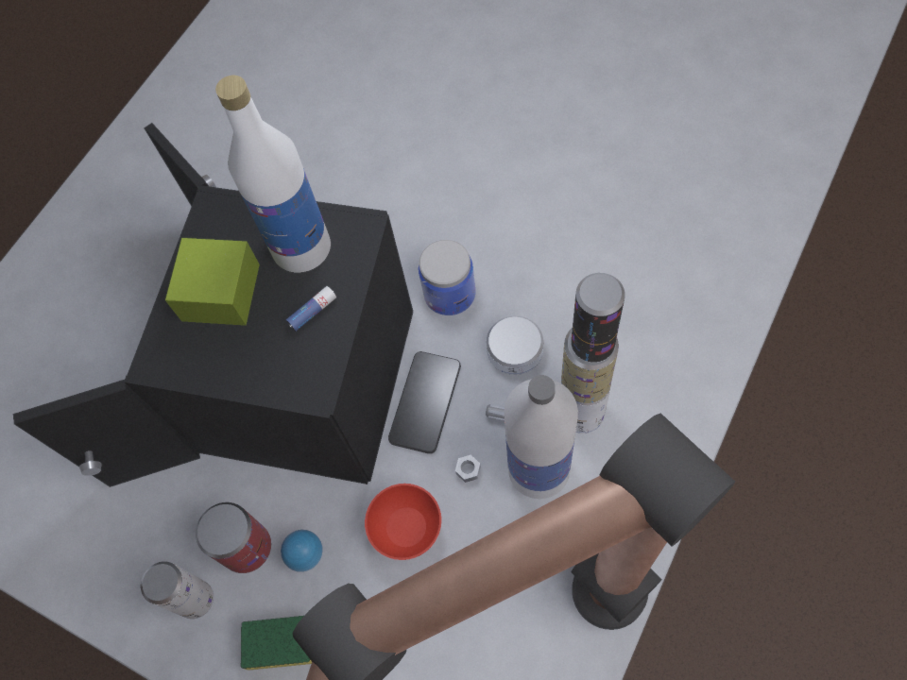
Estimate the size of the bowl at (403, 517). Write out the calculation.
Real size ~ 10.3 cm
Opposite edges: (403, 484), (403, 559)
Apparent size = 559 - 484 = 75 px
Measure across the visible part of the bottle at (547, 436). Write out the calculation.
Real size ~ 8.2 cm
Opposite edges: (505, 436), (574, 436)
Apparent size = 574 - 505 = 69 px
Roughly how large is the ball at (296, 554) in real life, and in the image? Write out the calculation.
Real size ~ 5.4 cm
Opposite edges: (286, 565), (316, 536)
Apparent size = sqrt((316 - 286)**2 + (565 - 536)**2) = 42 px
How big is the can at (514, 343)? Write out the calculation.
Real size ~ 9.0 cm
Opposite edges: (514, 315), (514, 374)
Apparent size = 374 - 315 = 59 px
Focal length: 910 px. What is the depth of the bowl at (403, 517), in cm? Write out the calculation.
Depth = focal length * real size / apparent size = 910 * 10.3 / 75 = 125.0 cm
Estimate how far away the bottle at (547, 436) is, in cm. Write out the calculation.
Depth = focal length * real size / apparent size = 910 * 8.2 / 69 = 108.1 cm
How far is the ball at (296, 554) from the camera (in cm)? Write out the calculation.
Depth = focal length * real size / apparent size = 910 * 5.4 / 42 = 117.0 cm
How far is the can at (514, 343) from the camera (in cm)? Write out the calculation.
Depth = focal length * real size / apparent size = 910 * 9.0 / 59 = 138.8 cm
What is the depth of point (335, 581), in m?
1.250
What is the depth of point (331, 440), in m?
1.136
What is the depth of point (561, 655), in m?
1.187
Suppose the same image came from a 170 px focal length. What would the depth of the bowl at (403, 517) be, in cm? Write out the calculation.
Depth = focal length * real size / apparent size = 170 * 10.3 / 75 = 23.3 cm
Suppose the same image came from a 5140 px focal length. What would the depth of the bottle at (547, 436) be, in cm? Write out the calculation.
Depth = focal length * real size / apparent size = 5140 * 8.2 / 69 = 610.8 cm
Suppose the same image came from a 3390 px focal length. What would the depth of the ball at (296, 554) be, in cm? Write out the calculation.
Depth = focal length * real size / apparent size = 3390 * 5.4 / 42 = 435.9 cm
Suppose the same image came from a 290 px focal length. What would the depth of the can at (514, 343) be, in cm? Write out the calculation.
Depth = focal length * real size / apparent size = 290 * 9.0 / 59 = 44.2 cm
